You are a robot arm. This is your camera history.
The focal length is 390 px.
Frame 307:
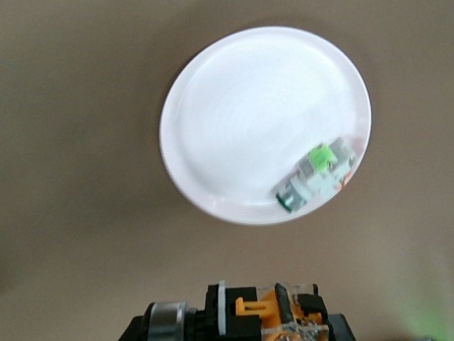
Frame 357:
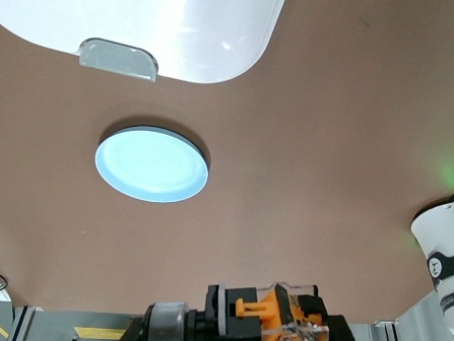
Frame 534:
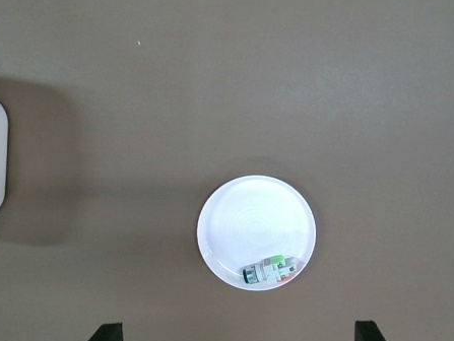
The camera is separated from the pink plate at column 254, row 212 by 0.617 meters.
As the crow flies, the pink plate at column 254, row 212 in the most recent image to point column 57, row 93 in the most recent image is 0.355 meters.
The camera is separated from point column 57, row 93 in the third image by 0.636 meters.
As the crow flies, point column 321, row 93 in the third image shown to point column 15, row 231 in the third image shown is 0.538 meters.
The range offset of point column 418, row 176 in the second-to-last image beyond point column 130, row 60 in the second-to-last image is 0.334 meters.
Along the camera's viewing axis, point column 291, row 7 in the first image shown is 0.310 meters out.
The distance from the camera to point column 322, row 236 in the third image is 0.614 meters.
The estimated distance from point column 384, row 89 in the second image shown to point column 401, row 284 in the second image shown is 0.699 meters.
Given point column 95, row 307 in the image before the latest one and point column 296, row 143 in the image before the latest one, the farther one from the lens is point column 95, row 307 in the image before the latest one.
